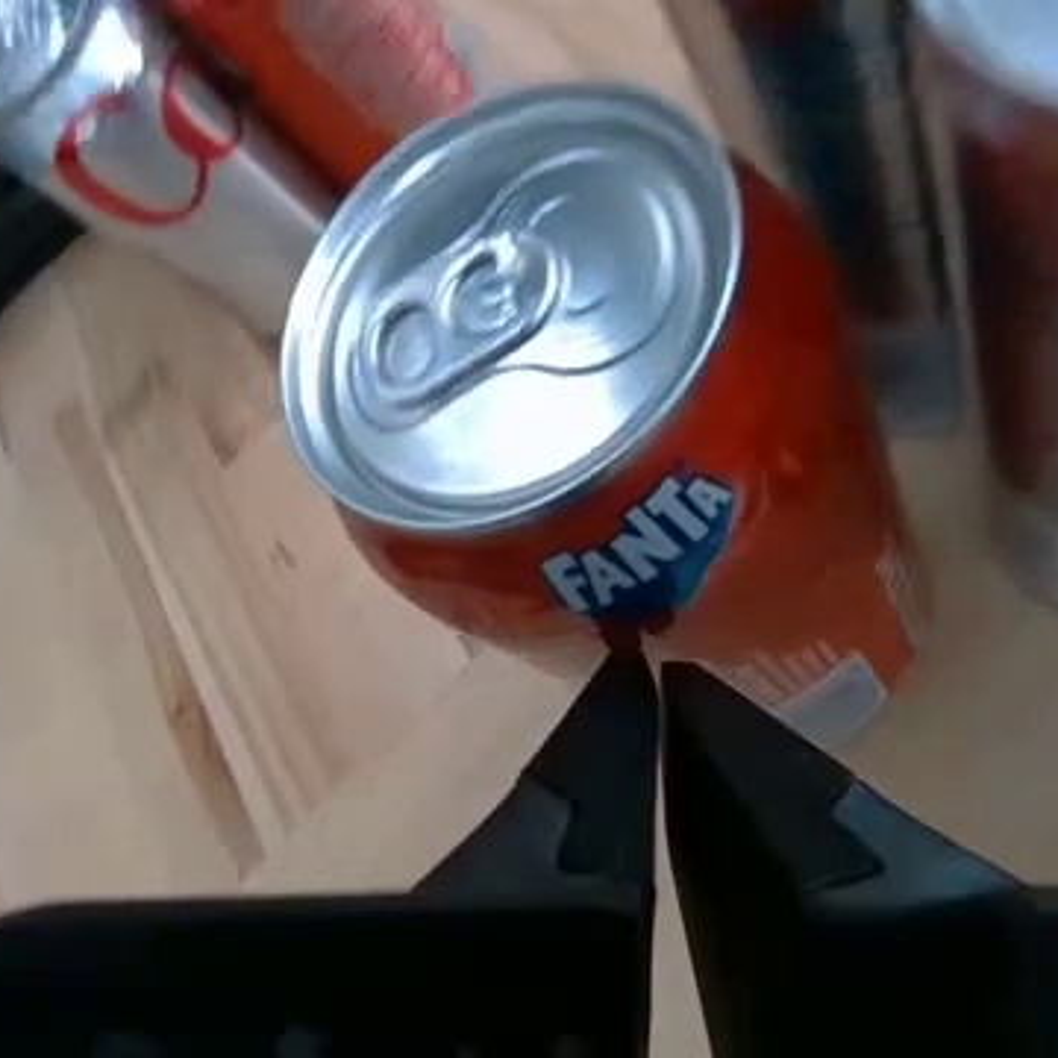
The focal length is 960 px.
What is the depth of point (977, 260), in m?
0.099
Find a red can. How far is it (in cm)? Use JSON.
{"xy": [583, 424], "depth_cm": 9.1}
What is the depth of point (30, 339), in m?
0.433
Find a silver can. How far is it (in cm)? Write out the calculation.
Pixel: (113, 127)
Endpoints: (88, 225), (202, 68)
Size in the image = sqrt((202 - 88)^2 + (225 - 68)^2) = 194 px
Physical size: about 5.9 cm
Distance from the camera = focal length * physical size / size in the image = 960 * 5.9 / 194 = 29.2 cm
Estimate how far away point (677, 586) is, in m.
0.103
